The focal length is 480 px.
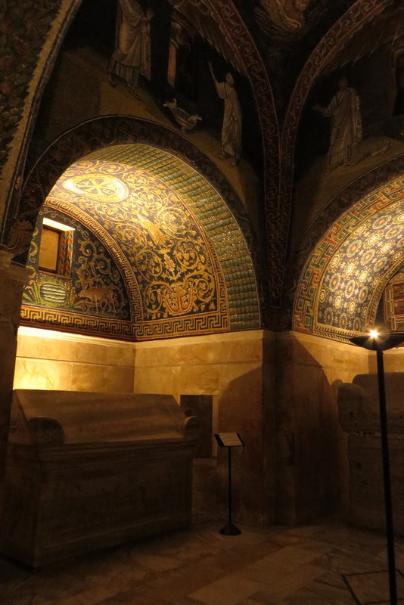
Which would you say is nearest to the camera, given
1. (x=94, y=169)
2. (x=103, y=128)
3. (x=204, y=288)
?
(x=103, y=128)

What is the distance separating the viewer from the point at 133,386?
25.5 ft

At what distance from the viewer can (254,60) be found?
21.3ft

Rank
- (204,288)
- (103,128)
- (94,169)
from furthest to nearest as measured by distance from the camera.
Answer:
(204,288), (94,169), (103,128)

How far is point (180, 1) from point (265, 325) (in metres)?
4.15

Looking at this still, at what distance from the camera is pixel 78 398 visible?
202 inches

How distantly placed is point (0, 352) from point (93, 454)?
1467 mm

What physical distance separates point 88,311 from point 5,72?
158 inches

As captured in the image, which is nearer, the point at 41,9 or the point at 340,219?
the point at 41,9

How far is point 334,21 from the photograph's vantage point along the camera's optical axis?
6359 mm

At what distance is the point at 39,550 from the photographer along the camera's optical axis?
4168 millimetres

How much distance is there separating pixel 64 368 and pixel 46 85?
391 cm

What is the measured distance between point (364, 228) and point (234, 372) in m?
2.75

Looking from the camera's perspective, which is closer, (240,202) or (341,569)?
(341,569)

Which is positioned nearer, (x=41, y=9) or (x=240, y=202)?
(x=41, y=9)

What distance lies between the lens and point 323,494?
6.73 metres

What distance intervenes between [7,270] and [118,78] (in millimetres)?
2507

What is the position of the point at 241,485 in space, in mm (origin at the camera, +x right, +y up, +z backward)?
(526, -2428, -6297)

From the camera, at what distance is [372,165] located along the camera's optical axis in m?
6.23

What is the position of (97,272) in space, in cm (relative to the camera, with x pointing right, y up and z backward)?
(-165, 47, -756)

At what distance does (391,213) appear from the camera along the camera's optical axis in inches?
259

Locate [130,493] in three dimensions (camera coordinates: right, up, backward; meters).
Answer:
(-0.75, -2.01, -5.00)

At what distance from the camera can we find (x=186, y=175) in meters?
5.98
